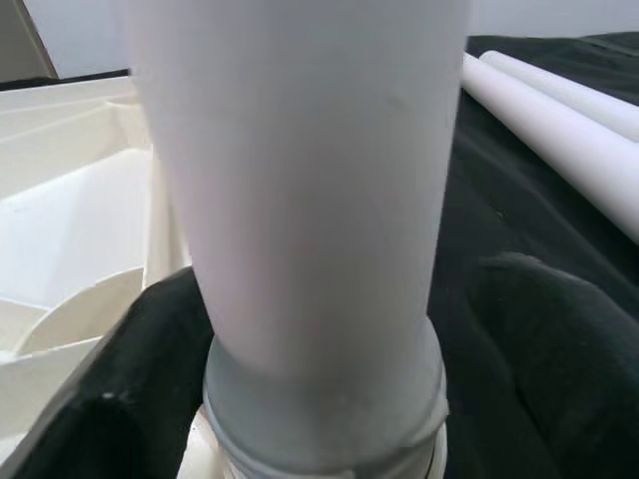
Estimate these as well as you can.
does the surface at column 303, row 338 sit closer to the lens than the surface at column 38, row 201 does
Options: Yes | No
Yes
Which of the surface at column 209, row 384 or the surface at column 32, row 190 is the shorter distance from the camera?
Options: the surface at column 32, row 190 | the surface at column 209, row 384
the surface at column 209, row 384
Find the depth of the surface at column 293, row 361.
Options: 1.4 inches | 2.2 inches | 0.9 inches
2.2 inches
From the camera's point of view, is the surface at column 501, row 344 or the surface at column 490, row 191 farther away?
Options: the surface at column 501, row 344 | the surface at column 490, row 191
the surface at column 490, row 191
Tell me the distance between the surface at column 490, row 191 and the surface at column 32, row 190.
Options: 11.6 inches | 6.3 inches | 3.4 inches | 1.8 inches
11.6 inches
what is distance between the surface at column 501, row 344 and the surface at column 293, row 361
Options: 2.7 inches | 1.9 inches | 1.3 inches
1.9 inches
